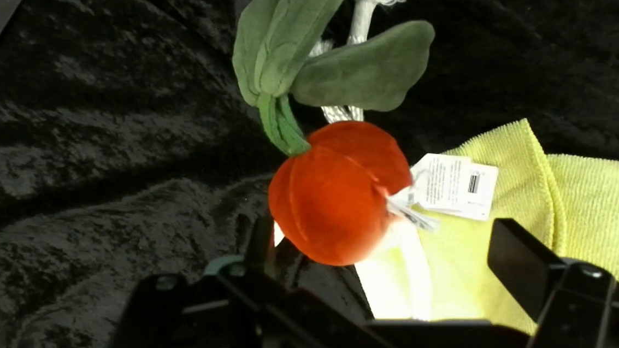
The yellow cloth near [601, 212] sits 20.2 cm from the camera.
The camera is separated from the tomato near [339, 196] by 18.6 cm.
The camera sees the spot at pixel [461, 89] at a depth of 24.8 cm.
